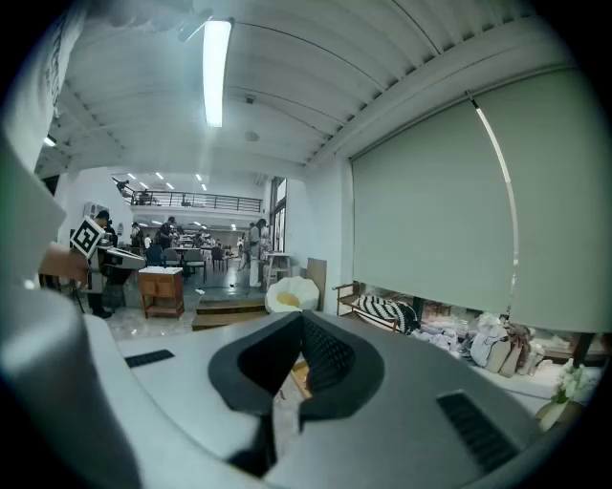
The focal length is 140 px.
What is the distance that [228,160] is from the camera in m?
2.285

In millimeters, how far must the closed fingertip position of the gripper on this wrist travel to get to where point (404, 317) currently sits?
1237

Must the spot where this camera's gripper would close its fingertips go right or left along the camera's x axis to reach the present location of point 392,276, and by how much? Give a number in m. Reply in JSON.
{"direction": "right", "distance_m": 0.976}

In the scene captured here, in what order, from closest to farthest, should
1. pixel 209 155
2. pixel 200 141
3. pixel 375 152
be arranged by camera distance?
pixel 375 152, pixel 200 141, pixel 209 155

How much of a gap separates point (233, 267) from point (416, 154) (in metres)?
4.957

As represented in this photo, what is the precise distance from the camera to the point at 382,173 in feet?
5.105

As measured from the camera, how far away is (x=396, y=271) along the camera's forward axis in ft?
4.515

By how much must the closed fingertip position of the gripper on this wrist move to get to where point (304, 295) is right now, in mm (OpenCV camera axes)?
(16, 852, 2190)

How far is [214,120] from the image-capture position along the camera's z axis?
3.813ft

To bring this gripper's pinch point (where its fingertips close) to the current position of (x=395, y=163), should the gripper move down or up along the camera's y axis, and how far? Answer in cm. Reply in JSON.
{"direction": "up", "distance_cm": 93.5}

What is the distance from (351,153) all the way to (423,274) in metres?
1.885

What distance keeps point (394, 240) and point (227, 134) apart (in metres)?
2.760

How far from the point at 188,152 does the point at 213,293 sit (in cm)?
267.3

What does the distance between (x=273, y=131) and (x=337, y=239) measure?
74.12 inches

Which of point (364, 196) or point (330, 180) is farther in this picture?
point (330, 180)

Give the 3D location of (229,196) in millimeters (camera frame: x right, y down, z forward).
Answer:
(-2437, -1474, 4353)

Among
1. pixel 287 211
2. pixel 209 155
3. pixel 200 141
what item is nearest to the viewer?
pixel 200 141

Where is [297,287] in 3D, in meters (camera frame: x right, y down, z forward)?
(-0.109, 0.822, 2.497)

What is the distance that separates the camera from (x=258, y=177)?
4.654 metres

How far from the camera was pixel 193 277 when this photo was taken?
311.0 cm

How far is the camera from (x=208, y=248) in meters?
4.023

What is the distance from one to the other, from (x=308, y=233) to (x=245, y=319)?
1.886 metres

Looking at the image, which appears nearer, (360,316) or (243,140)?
(360,316)

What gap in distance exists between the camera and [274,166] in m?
2.649

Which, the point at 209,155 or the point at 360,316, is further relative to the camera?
the point at 209,155

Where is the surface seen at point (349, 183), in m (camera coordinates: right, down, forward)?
(0.679, -0.854, 2.023)

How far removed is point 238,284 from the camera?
3.110m
